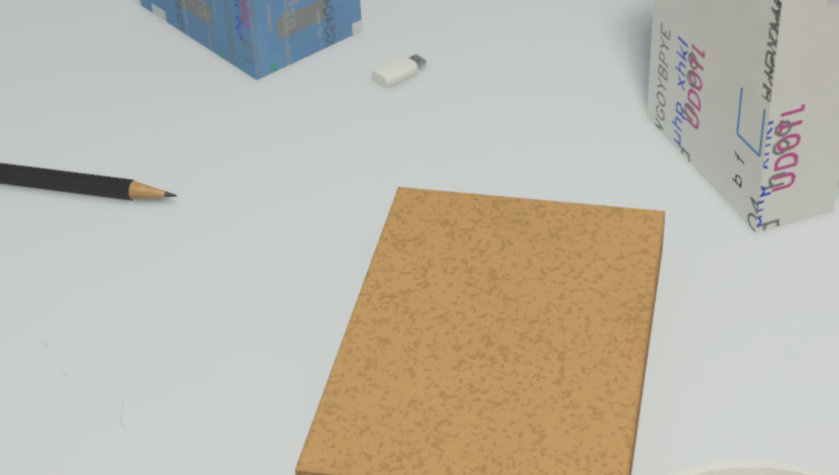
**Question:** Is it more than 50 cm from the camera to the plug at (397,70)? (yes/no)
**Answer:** yes

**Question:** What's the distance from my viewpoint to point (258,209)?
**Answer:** 64.3 cm or so.

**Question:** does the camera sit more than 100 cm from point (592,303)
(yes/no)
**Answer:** no

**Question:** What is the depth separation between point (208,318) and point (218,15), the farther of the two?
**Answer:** 12.9 cm farther.

